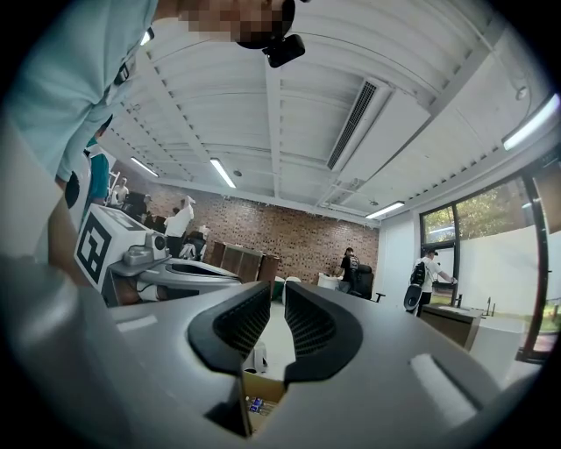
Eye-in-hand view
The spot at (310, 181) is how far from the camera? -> I'd say 121.9 in.
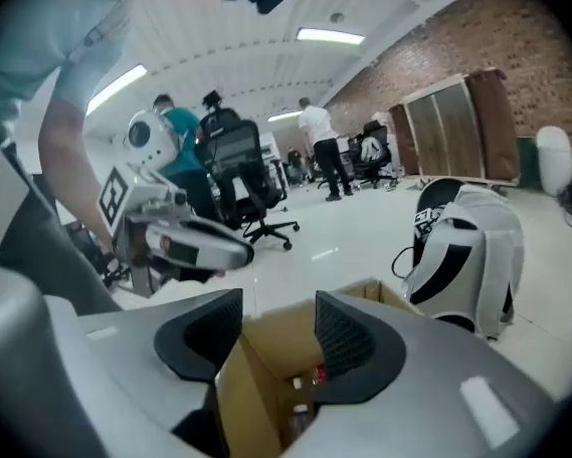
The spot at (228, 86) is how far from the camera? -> I'd say 97.5 in.
